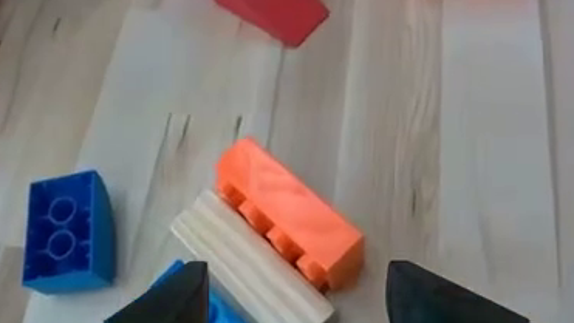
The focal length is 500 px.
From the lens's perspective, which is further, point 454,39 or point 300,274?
point 454,39

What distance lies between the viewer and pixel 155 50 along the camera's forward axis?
27.8cm

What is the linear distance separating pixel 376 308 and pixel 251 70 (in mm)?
134

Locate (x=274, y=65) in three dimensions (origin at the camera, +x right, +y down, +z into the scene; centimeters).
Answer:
(-0.7, -4.9, 26.1)

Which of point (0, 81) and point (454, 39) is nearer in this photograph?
point (454, 39)

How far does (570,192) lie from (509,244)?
1.34 inches

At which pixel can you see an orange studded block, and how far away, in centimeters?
(283,210), 18.8 centimeters

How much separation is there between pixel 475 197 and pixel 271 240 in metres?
0.09

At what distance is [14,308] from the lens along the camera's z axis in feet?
0.71

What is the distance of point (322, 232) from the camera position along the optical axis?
0.597ft

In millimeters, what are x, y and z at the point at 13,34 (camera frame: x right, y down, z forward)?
(-169, -78, 301)

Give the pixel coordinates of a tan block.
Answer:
[254, 285]

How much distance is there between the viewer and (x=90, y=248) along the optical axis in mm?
202

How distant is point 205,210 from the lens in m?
0.21

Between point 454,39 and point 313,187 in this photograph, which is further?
point 454,39

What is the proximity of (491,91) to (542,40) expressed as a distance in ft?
0.12

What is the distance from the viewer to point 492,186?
8.46 inches

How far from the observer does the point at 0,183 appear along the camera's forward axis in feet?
0.82

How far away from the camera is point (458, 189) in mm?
216
